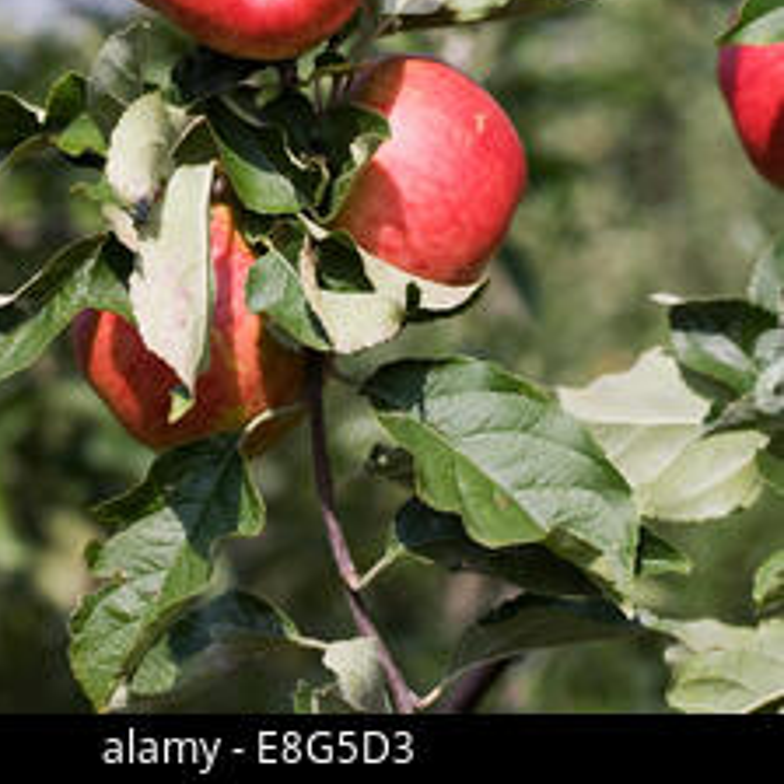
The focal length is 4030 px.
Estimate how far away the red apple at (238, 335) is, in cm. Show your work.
Opposite edges: (92, 387), (253, 252)
Physical size ~ 6.1 cm
Size in the image = sqrt((253 - 92)**2 + (387 - 252)**2) = 210 px
Distance from the camera = focal length * physical size / size in the image = 4030 * 6.1 / 210 = 117.1 cm
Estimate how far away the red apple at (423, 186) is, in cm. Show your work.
Opposite edges: (433, 60), (433, 282)
Physical size ~ 6.5 cm
Size in the image = 282 - 60 = 222 px
Distance from the camera = focal length * physical size / size in the image = 4030 * 6.5 / 222 = 118.0 cm
